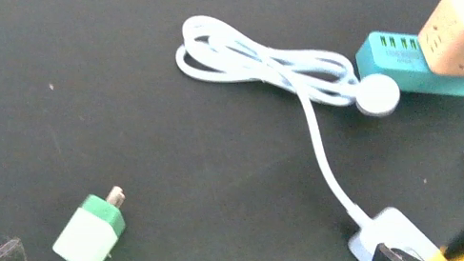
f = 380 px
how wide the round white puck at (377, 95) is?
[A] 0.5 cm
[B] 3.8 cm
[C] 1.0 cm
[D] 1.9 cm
B
